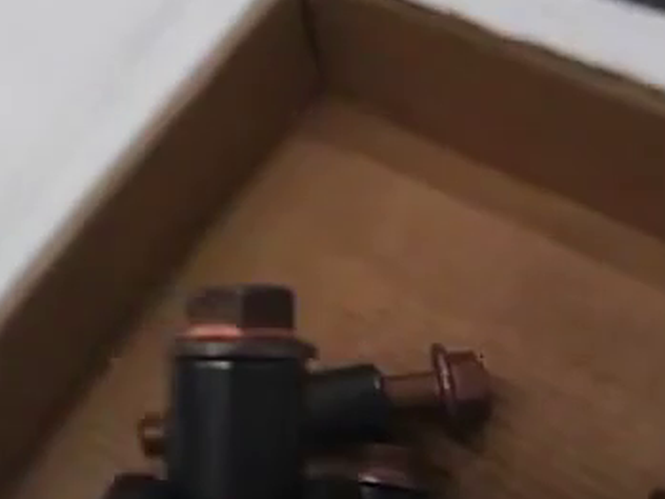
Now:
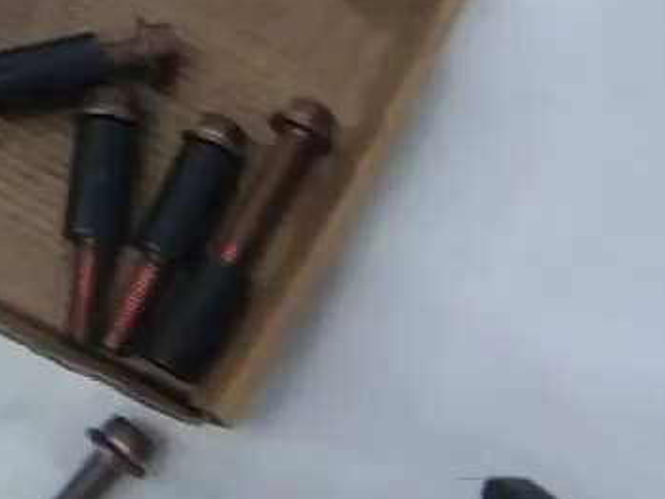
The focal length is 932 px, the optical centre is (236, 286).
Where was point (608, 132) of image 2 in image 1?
out of view
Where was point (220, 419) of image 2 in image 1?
out of view
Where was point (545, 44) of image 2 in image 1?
out of view
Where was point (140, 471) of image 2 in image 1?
out of view
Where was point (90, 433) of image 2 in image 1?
out of view
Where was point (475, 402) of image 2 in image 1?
out of view
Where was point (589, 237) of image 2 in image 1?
out of view
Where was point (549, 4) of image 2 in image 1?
out of view
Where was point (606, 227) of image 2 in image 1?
out of view
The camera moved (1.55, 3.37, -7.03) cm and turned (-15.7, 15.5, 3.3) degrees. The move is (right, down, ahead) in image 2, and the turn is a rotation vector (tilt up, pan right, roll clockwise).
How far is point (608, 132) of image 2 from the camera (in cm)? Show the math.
Match in image 1: out of view, so can't triangulate
Estimated depth ≈ 29.1 cm
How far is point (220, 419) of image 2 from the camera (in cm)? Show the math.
Match in image 1: out of view, so can't triangulate
Estimated depth ≈ 22.9 cm
